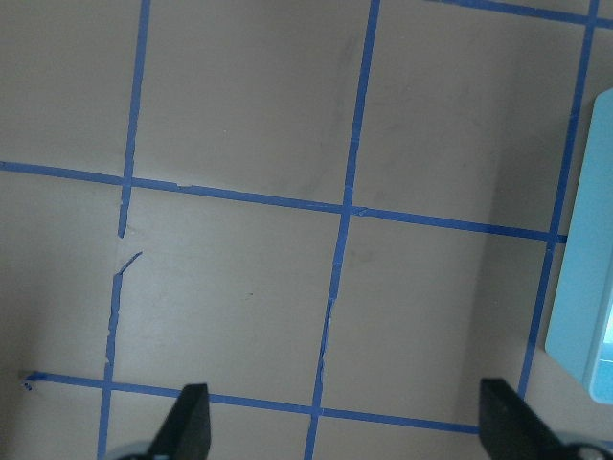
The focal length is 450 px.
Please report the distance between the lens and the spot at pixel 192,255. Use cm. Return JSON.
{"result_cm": 50.7}

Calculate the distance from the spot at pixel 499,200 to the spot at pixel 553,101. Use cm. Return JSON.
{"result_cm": 12.3}

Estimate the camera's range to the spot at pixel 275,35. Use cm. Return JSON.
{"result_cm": 48.1}

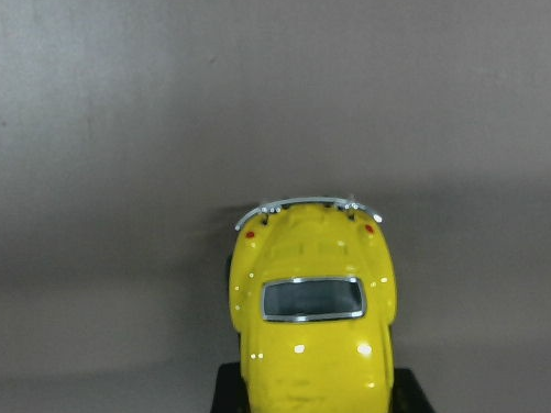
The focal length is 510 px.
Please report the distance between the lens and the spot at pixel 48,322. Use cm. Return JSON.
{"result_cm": 17.2}

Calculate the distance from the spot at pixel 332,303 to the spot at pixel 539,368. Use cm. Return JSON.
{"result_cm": 9.3}

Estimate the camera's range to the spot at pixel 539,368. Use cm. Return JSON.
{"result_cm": 16.9}

